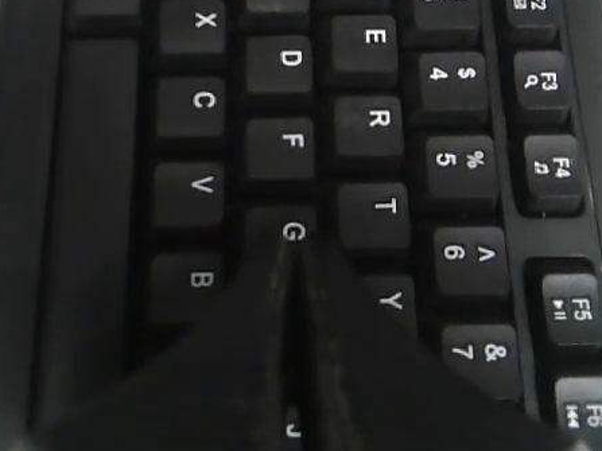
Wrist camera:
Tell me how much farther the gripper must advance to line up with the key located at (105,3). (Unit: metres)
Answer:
0.049 m.
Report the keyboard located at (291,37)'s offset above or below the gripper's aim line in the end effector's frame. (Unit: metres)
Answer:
Up: 0.042 m.
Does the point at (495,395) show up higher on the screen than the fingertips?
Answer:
No.
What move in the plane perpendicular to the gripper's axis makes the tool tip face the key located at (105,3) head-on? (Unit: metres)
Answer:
Left: 0.041 m, then up: 0.048 m.
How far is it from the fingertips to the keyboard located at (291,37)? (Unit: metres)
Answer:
0.060 m.
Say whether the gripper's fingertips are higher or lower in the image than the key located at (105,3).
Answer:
Lower.
